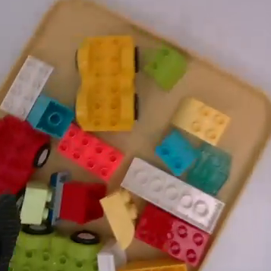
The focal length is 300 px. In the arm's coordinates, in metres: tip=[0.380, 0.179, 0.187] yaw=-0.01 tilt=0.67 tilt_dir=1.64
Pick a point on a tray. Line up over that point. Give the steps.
Tray: at (257, 114)
Spot straight below the gripper: (164, 178)
Error right in the picture ≈ 0.097 m
Error up in the picture ≈ 0.064 m
Picture right, in the arm's axes = (cos(yaw), sin(yaw)) = (cos(-0.01), sin(-0.01)) = (1.000, -0.010)
Picture up, in the arm's axes = (-sin(yaw), cos(yaw)) = (0.010, 1.000)
Move = error right × picture right + error up × picture up = 0.097 × (1.000, -0.010) + 0.064 × (0.010, 1.000) = (0.098, 0.063) m
New position = tip + move = (0.380, 0.179) + (0.098, 0.063) = (0.478, 0.242) m
Distance to move = √(0.098² + 0.063²) = 0.117 m
Lined up before moving (within 0.02 m)? 0.117 ≥ 0.02, so no
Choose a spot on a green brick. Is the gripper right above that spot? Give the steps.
Green brick: at (165, 65)
Spot straight below the gripper: (164, 178)
Error right in the picture ≈ 0.003 m
Error up in the picture ≈ 0.110 m
Picture right, in the arm's axes = (cos(yaw), sin(yaw)) = (cos(-0.01), sin(-0.01)) = (1.000, -0.010)
Picture up, in the arm's axes = (-sin(yaw), cos(yaw)) = (0.010, 1.000)
Move = error right × picture right + error up × picture up = 0.003 × (1.000, -0.010) + 0.110 × (0.010, 1.000) = (0.004, 0.110) m
New position = tip + move = (0.380, 0.179) + (0.004, 0.110) = (0.384, 0.289) m
Distance to move = √(0.004² + 0.110²) = 0.110 m
Lined up (within 0.02 m)? 0.110 ≥ 0.02, so no
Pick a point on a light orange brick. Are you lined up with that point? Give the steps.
Light orange brick: at (202, 121)
Spot straight below the gripper: (164, 178)
Error right in the picture ≈ 0.038 m
Error up in the picture ≈ 0.055 m
Picture right, in the arm's axes = (cos(yaw), sin(yaw)) = (cos(-0.01), sin(-0.01)) = (1.000, -0.010)
Picture up, in the arm's axes = (-sin(yaw), cos(yaw)) = (0.010, 1.000)
Move = error right × picture right + error up × picture up = 0.038 × (1.000, -0.010) + 0.055 × (0.010, 1.000) = (0.039, 0.055) m
New position = tip + move = (0.380, 0.179) + (0.039, 0.055) = (0.419, 0.234) m
Distance to move = √(0.039² + 0.055²) = 0.067 m
Lined up (within 0.02 m)? 0.067 ≥ 0.02, so no
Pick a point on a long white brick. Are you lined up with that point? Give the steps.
Long white brick: at (173, 194)
Spot straight below the gripper: (164, 178)
Error right in the picture ≈ 0.008 m
Error up in the picture ≈ -0.015 m
Picture right, in the arm's axes = (cos(yaw), sin(yaw)) = (cos(-0.01), sin(-0.01)) = (1.000, -0.010)
Picture up, in the arm's axes = (-sin(yaw), cos(yaw)) = (0.010, 1.000)
Move = error right × picture right + error up × picture up = 0.008 × (1.000, -0.010) + (-0.015) × (0.010, 1.000) = (0.008, -0.015) m
New position = tip + move = (0.380, 0.179) + (0.008, -0.015) = (0.388, 0.164) m
Distance to move = √(0.008² + (-0.015)²) = 0.017 m
Lined up (within 0.02 m)? 0.017 < 0.02, so yes
